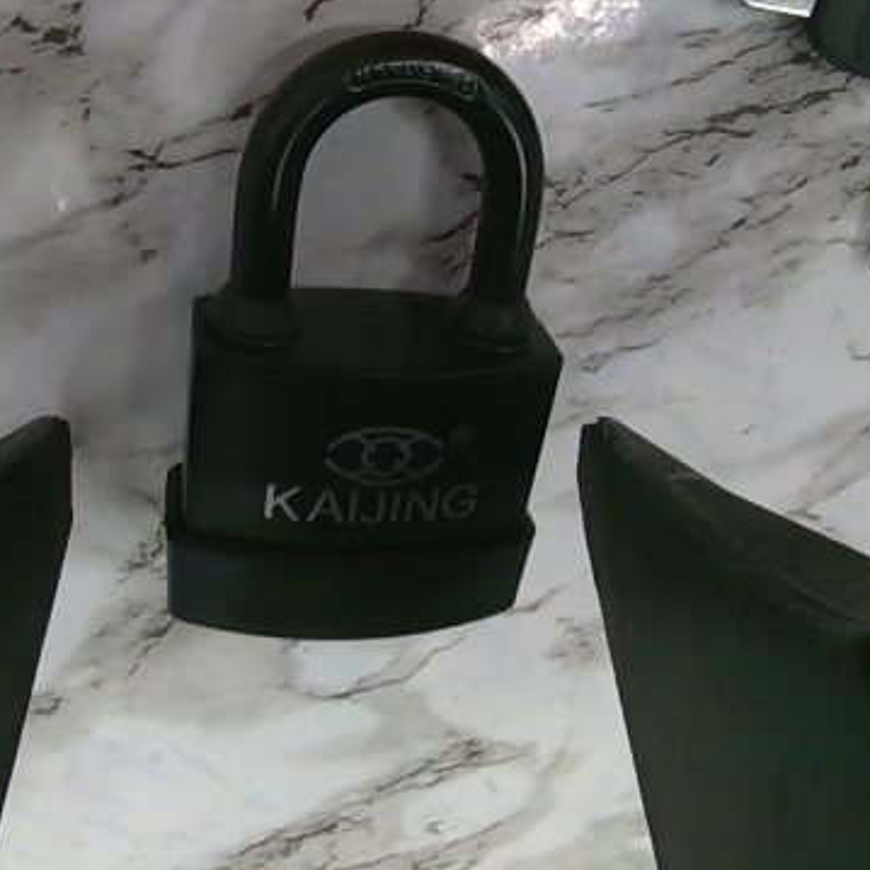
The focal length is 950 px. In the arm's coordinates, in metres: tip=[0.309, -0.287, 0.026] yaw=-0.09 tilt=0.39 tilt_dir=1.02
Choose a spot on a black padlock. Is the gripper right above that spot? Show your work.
Black padlock: at (347, 490)
Going straight down, the gripper lands at: (327, 439)
Offset right in the image ~ 0.001 m
Offset up in the image ~ 0.003 m
Image right, in the arm's axes = (cos(yaw), sin(yaw)) = (cos(-0.09), sin(-0.09)) = (0.996, -0.090)
Image up, in the arm's axes = (-sin(yaw), cos(yaw)) = (0.090, 0.996)
Move = offset right * image right + offset up * image up = 0.001 * (0.996, -0.090) + 0.003 * (0.090, 0.996) = (0.001, 0.003) m
Target = tip + move = (0.309, -0.287) + (0.001, 0.003) = (0.310, -0.284) m
Length of the move = sqrt(0.001**2 + 0.003**2) = 0.003 m
Lined up (within 0.02 m)? 0.003 < 0.02, so yes
